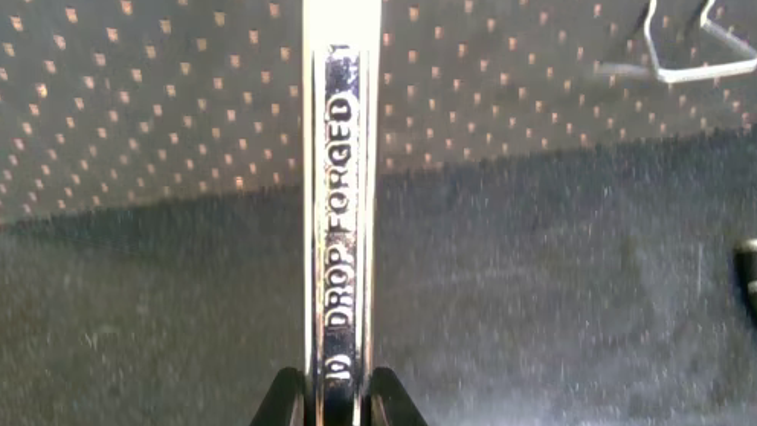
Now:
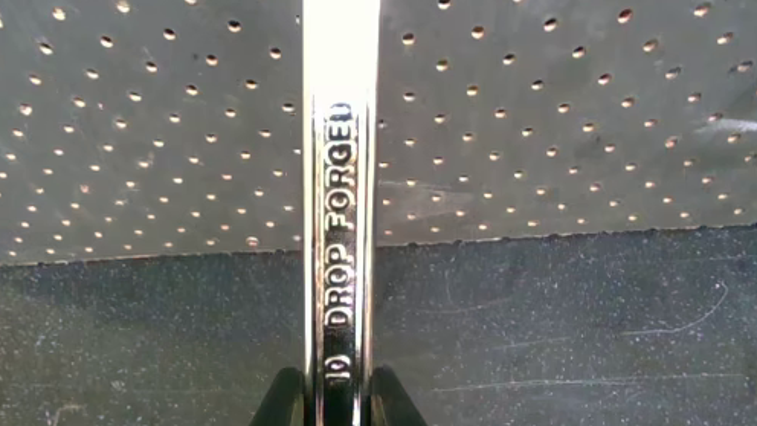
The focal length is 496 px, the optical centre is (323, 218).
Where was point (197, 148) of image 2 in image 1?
[190, 112]
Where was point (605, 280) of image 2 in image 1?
[523, 193]
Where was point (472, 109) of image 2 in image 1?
[413, 66]
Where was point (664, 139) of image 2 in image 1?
[563, 82]
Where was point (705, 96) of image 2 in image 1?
[589, 49]
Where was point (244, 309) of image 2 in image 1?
[238, 239]
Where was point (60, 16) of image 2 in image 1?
[72, 14]
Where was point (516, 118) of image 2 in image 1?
[448, 72]
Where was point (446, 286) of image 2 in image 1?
[400, 207]
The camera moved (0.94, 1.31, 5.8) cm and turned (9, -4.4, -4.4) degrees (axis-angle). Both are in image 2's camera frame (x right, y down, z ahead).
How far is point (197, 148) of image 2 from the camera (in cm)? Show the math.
Same point in image 1: (190, 112)
Lens distortion: small
Without the rotation = (190, 112) rotated by (-9, 4.4, 4.4) degrees = (238, 184)
Disparity in x = 238 − 197 = 41 px
Pixels from centre = 238 − 323 = -85 px
Depth = (focal length × move right − pixels from centre × move ahead) ÷ disparity = (496 × 0.94 − (-85) × 5.8) ÷ 41 = (466.24 − (-493)) ÷ 41 = 959.24 ÷ 41 = 23.4 cm
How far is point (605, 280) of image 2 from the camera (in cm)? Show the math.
Same point in image 1: (523, 193)
Lens distortion: small
Without the rotation = (523, 193) rotated by (-9, 4.4, 4.4) degrees = (569, 289)
Disparity in x = 569 − 605 = -36 px
Pixels from centre = 569 − 323 = 246 px
Depth = (focal length × move right − pixels from centre × move ahead) ÷ disparity = (496 × 0.94 − 246 × 5.8) ÷ (-36) = (466.24 − 1426.8) ÷ (-36) = -960.56 ÷ (-36) = 26.7 cm
